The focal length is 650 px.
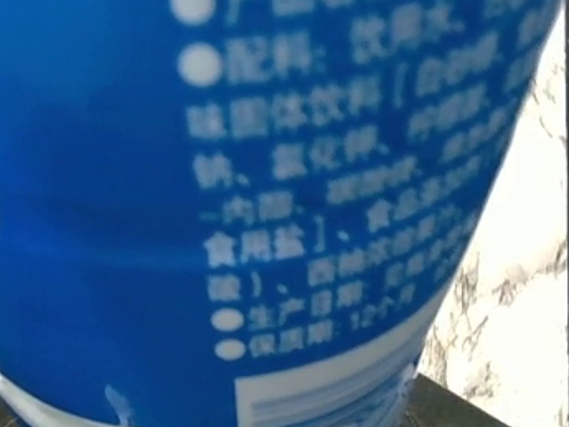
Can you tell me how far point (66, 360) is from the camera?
62 millimetres

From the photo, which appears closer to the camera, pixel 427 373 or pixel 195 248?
pixel 195 248

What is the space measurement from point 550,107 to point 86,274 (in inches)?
18.25

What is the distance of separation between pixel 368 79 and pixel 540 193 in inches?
16.65

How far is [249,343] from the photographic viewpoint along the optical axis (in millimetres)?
59

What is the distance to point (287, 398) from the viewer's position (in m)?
0.065

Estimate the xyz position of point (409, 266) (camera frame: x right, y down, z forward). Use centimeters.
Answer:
(1.2, 0.5, 6.2)

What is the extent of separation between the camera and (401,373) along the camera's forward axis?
0.075 metres

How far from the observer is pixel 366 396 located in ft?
0.237

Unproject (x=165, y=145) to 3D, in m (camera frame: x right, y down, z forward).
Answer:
(-0.009, -0.005, 0.048)

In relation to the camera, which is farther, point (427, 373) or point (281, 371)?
point (427, 373)

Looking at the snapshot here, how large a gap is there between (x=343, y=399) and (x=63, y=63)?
4.5cm

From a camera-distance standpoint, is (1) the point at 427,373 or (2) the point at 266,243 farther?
(1) the point at 427,373

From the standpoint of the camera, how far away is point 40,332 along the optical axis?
0.197 ft

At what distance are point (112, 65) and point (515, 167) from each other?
43.9 cm

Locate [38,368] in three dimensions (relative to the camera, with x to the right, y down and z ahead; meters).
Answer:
(-0.025, 0.016, 0.064)

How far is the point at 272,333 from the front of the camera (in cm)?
5.9

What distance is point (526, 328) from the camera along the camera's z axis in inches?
15.86

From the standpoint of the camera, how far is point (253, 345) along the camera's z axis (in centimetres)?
6.0
